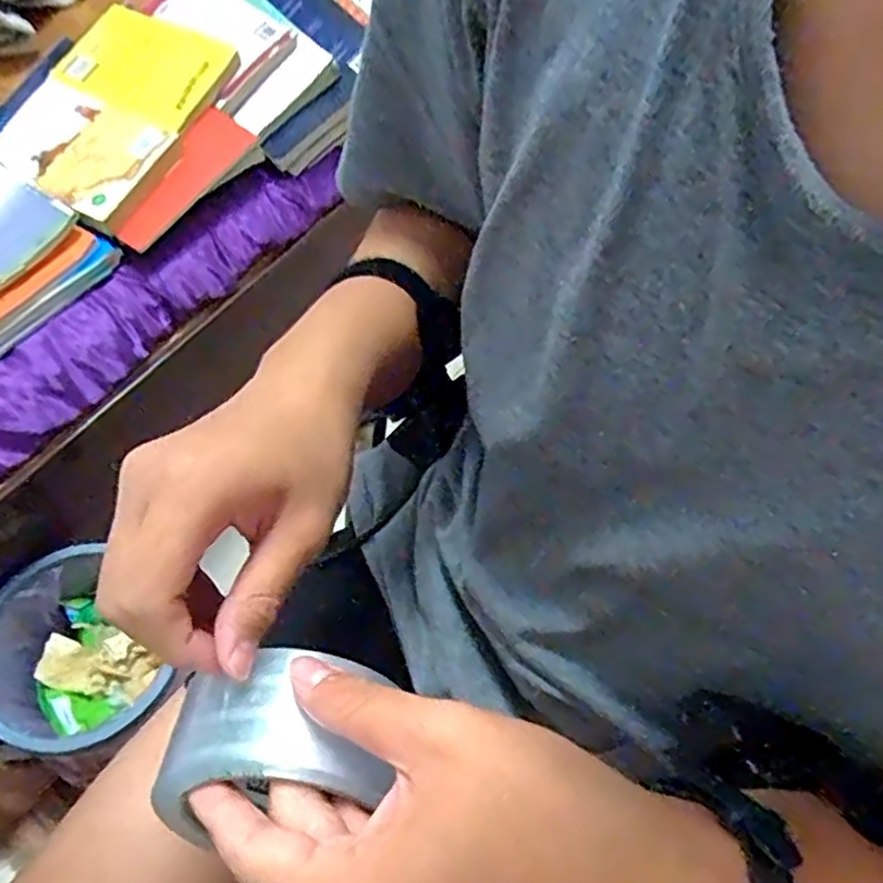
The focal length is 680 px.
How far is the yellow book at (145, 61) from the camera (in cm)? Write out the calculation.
Edges: (77, 41), (215, 98)
Real size ≈ 19.3 cm
Size in pixels = √((215 − 77)² + (98 − 41)²) = 149 px
Depth = focal length × real size ÷ size in pixels = 680 × 19.3 ÷ 149 = 88.1 cm
